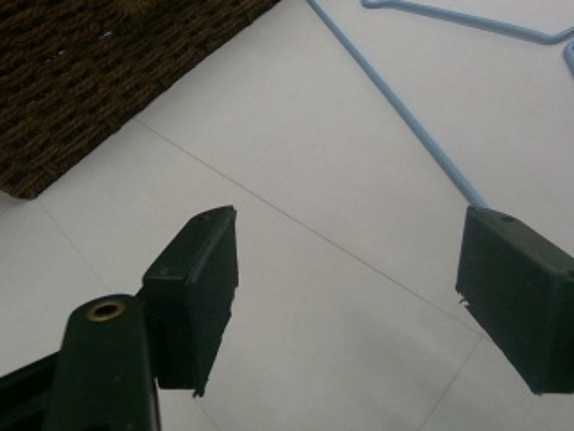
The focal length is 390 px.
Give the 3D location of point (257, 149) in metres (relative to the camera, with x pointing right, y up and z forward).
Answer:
(-0.018, 0.042, 0.250)

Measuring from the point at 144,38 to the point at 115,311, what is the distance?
0.288 m

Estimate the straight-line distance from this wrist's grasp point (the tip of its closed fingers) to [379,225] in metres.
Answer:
0.082

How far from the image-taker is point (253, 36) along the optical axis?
1.107ft

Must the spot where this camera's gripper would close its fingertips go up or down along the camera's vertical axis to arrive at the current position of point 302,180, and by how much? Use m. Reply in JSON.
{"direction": "up", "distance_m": 0.026}

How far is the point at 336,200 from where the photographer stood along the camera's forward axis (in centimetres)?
20.6

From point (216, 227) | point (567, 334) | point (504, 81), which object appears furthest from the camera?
point (504, 81)

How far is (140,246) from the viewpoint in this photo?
232 mm

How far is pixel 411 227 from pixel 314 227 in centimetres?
4.8

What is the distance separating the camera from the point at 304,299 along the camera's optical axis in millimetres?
179

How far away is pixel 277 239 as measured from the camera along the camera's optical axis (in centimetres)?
20.4

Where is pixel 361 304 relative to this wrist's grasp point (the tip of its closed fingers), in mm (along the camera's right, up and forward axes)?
(16, -32, 57)

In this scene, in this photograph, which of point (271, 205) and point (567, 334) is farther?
point (271, 205)

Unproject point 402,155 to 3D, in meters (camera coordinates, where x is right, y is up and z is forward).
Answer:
(0.063, 0.033, 0.210)

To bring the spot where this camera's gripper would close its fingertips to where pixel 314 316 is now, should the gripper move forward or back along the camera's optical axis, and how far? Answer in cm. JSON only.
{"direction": "forward", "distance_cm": 6.1}

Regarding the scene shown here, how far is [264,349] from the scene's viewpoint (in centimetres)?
17.1

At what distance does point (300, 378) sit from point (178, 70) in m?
0.268

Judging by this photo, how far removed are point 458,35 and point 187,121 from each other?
200mm

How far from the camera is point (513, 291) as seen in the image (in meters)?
0.077

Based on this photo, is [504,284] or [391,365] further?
[391,365]

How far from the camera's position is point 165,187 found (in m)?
0.256

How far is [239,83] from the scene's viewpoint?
30.2cm

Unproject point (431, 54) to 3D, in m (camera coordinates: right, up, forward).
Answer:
(0.096, 0.106, 0.251)

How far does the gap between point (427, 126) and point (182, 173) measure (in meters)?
0.156

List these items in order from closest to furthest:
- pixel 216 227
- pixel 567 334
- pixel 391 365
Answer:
pixel 567 334 → pixel 216 227 → pixel 391 365

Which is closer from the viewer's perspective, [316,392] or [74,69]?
[316,392]

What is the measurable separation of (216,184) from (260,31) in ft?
0.563
